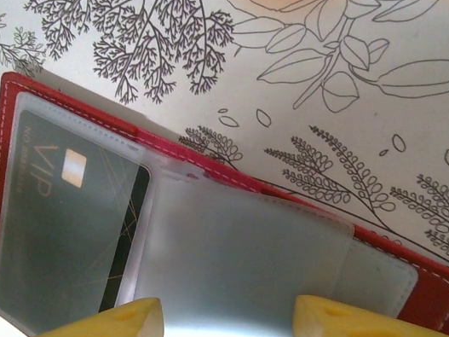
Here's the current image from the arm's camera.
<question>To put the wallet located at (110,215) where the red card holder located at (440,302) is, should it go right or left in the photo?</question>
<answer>right</answer>
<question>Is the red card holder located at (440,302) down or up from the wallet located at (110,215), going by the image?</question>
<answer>down</answer>
